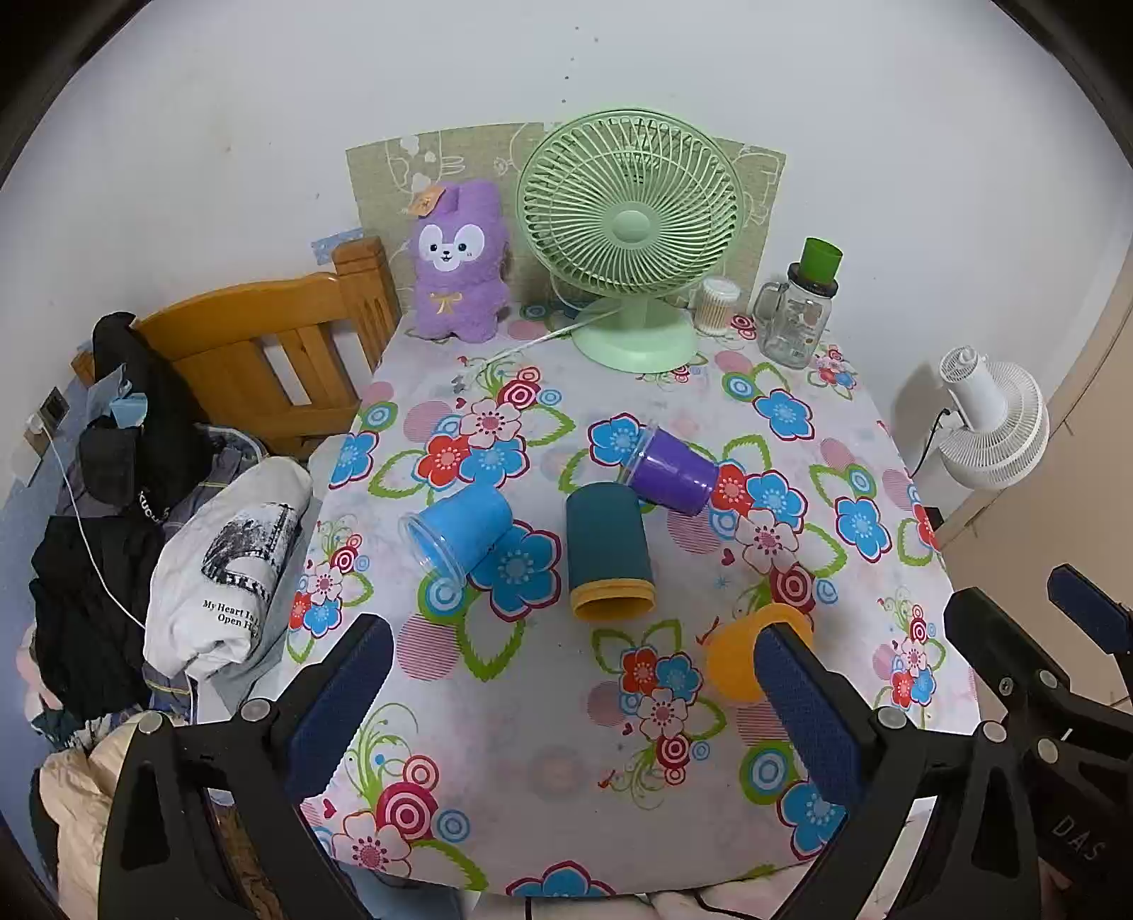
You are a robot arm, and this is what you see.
Question: Which of these is longer in real life, the purple cup at column 663, row 468 or the purple plush?
Answer: the purple plush

Question: From the camera's view, to reach the green fan, which way must the purple plush travel horizontally?
Answer: right

Question: Does the blue cup at column 450, row 538 measure over 7.9cm across? (yes/no)
Answer: no

Question: To place the green fan at the blue cup at column 450, row 538, which direction across the image would it travel, left or right?
Answer: left

Question: From the camera's view, to reach the purple plush, which way must the purple cup at column 663, row 468 travel horizontally?
Answer: left

Question: So to get the green fan to the purple plush, are we moving it closer to the camera or farther from the camera?
Answer: farther

Question: quick one: in the image, would the green fan go down or up to get to the purple cup at column 663, row 468?
Answer: down

Question: In this photo, which way must the purple plush travel vertically to reach the purple cup at column 663, row 468: up or down?
Answer: down

